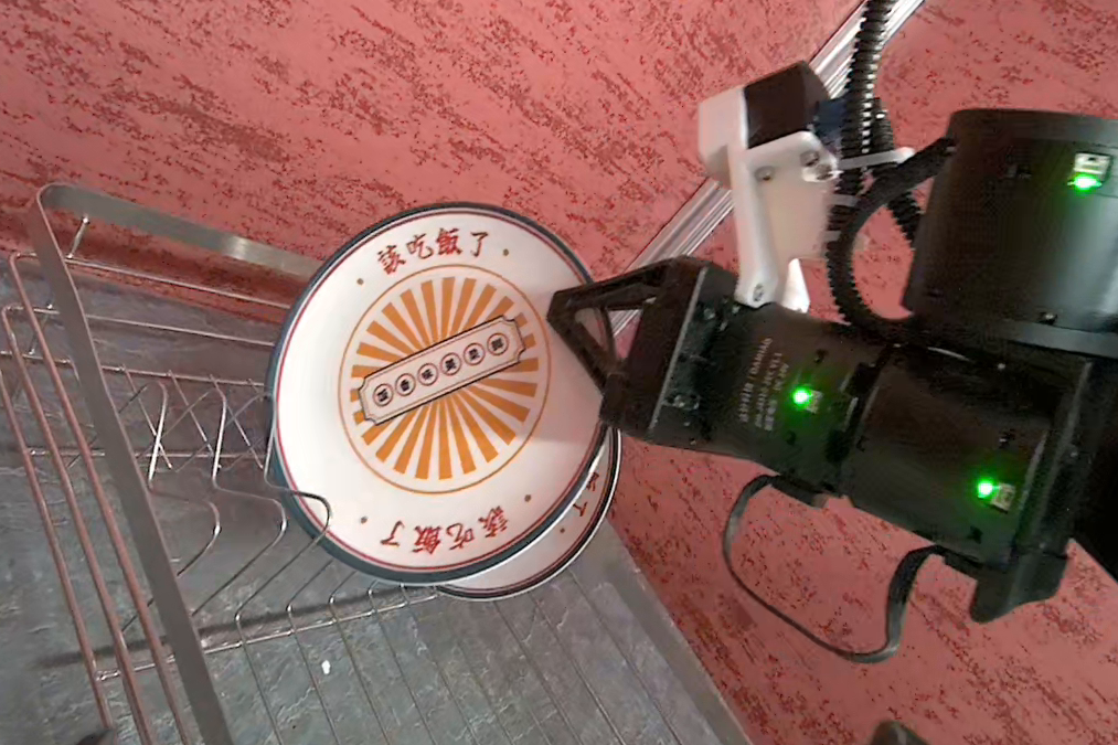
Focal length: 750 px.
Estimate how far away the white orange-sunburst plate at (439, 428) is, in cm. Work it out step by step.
Physical size ≈ 17.7 cm
Edges: (413, 211), (453, 579)
Size in pixels = √((453 − 413)² + (579 − 211)²) = 370 px
Distance = focal length × physical size ÷ size in pixels = 750 × 17.7 ÷ 370 = 35.9 cm
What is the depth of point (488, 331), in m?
0.376
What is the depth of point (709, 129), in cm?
30.3
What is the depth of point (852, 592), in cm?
73.2
